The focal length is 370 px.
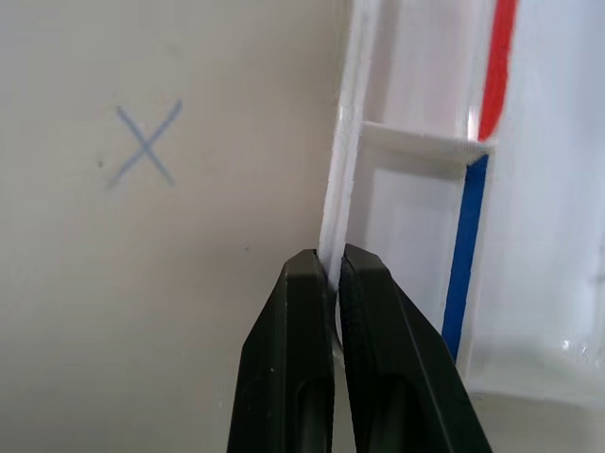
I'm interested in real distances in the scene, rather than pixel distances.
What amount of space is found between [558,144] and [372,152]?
0.06 m

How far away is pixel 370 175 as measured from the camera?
0.10 m

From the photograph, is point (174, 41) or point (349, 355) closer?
point (349, 355)

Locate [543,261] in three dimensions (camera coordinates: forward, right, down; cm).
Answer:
(11.0, 7.4, 1.1)

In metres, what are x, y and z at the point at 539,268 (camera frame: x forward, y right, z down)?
(0.110, 0.072, 0.013)

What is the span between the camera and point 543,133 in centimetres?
10.8

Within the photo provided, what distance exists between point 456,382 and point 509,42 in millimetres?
98

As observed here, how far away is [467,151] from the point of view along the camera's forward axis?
0.351 feet

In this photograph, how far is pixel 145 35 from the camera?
0.11 metres

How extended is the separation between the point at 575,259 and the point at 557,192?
21mm

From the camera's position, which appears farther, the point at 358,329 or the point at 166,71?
the point at 166,71

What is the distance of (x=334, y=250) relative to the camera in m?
0.09

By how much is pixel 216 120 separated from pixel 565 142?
102 millimetres

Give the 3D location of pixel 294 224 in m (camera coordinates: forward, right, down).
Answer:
(0.103, -0.001, -0.001)

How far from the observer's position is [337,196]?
0.10m

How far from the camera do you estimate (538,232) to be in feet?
0.36

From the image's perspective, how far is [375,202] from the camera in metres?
0.11

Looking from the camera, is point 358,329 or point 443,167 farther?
point 443,167

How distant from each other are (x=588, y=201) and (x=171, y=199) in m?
0.12

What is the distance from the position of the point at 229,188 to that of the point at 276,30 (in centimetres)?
4.9

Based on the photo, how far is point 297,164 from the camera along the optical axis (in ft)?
0.34
